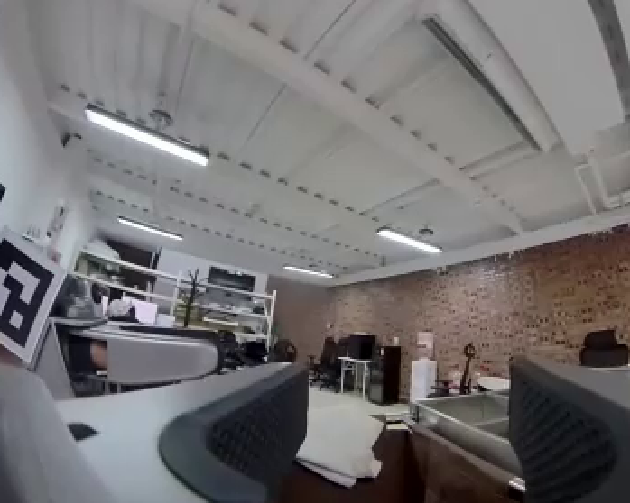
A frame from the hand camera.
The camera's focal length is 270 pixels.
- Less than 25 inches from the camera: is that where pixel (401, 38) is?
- No
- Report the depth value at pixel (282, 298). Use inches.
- Approximately 239.2 inches
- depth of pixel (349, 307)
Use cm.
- Approximately 651.6 centimetres
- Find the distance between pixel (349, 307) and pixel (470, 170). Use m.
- Approximately 4.771 metres
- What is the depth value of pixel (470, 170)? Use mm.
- Approximately 2337 millimetres
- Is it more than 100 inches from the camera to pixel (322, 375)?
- Yes
